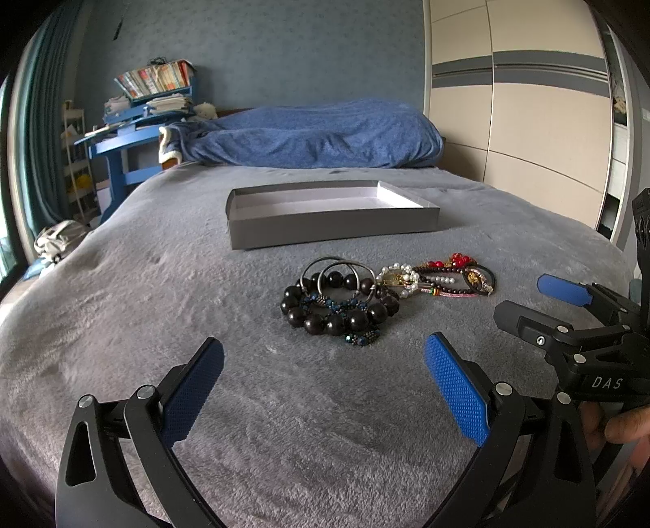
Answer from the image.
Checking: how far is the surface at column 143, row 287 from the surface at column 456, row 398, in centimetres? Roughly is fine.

26

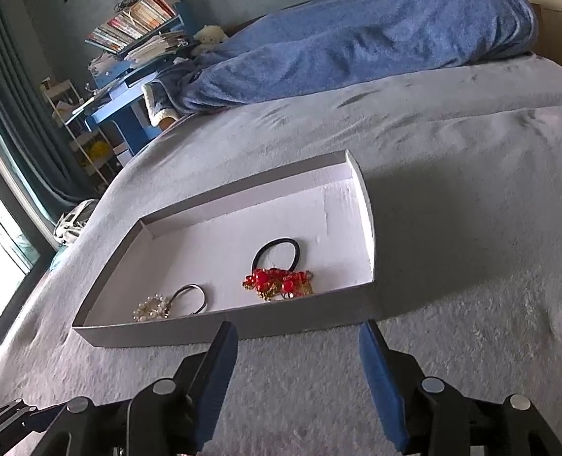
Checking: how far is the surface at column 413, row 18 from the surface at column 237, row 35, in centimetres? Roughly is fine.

77

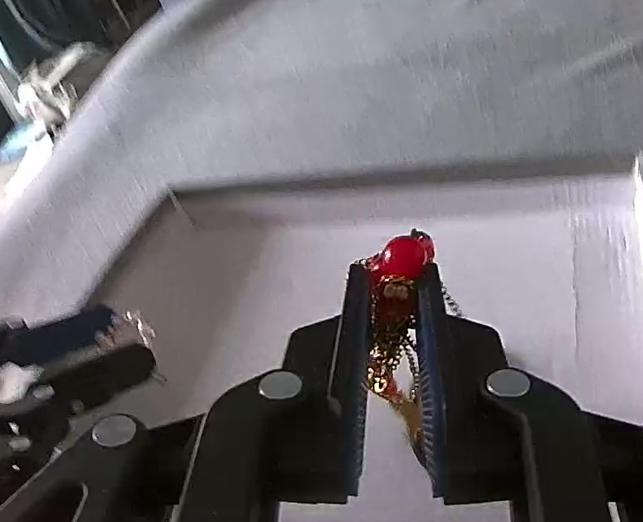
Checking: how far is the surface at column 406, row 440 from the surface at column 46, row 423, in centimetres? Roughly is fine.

14

